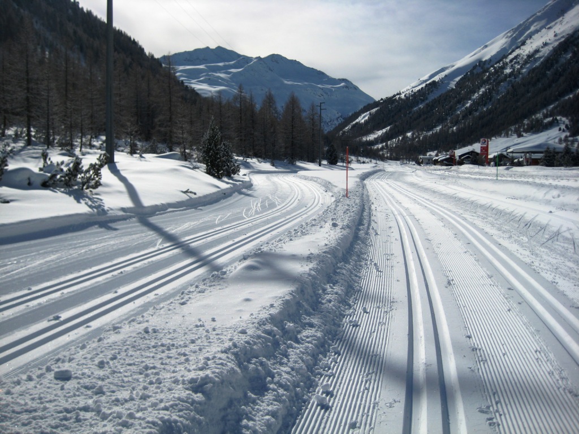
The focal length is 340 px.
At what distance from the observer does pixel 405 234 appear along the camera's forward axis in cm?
961

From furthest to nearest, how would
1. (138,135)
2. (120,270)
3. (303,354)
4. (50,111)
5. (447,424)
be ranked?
1. (138,135)
2. (50,111)
3. (120,270)
4. (303,354)
5. (447,424)

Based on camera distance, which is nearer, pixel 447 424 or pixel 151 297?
pixel 447 424

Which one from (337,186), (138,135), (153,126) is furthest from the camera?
(153,126)

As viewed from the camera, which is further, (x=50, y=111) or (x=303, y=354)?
(x=50, y=111)

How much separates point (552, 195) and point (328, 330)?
42.9ft

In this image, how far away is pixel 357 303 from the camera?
5.12 m

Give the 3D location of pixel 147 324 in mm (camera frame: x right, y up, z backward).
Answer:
(-1656, -1248, -3939)

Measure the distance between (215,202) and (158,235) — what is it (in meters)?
6.41

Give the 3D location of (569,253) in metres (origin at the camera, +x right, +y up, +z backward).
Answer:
(6.16, -0.80, -7.44)

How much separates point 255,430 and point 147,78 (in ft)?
216

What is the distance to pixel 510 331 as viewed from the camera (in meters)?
4.22

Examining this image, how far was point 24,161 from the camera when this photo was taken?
56.4ft

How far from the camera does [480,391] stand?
10.4 ft

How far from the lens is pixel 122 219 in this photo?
970 centimetres

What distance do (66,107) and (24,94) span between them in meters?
4.86

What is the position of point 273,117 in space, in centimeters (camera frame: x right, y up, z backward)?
(-294, 1874, -6391)

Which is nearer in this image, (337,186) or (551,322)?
(551,322)

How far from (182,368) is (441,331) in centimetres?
310

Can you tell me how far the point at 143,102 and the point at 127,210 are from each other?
54678 millimetres

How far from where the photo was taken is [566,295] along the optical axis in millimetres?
5242

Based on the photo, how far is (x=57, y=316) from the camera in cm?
416

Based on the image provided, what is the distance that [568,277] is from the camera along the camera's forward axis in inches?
237
